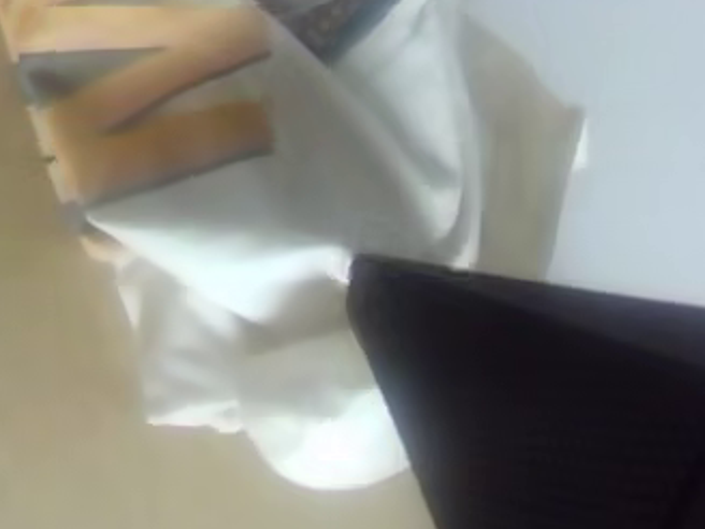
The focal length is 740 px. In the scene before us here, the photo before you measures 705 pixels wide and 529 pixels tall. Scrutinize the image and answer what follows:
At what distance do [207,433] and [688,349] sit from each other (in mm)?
242

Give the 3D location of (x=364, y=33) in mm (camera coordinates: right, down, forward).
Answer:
(6, -81, 256)

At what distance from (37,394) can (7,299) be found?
3.3cm

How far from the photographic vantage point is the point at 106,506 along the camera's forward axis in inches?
9.47

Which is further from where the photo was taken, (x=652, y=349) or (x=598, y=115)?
(x=598, y=115)

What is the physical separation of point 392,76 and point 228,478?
0.170m

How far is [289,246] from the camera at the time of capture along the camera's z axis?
221 millimetres

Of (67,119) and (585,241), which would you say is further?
(585,241)

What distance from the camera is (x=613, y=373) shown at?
0.065m

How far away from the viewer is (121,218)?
0.200m

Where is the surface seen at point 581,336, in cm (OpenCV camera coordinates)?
(2.2, 0.8, 6.9)

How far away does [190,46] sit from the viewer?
205 mm

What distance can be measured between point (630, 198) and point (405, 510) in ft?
0.979

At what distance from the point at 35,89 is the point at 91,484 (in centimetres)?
13.5

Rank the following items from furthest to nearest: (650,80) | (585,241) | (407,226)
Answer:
(585,241) > (650,80) > (407,226)

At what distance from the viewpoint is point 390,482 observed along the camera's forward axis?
39.7 cm

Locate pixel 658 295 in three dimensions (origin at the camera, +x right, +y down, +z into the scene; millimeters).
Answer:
(256, 38, 578)

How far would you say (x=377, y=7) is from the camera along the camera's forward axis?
255mm

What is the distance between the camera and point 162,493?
262 millimetres

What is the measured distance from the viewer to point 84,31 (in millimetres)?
192

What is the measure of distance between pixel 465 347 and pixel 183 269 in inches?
5.37

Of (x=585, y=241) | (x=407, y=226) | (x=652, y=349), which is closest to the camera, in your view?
(x=652, y=349)
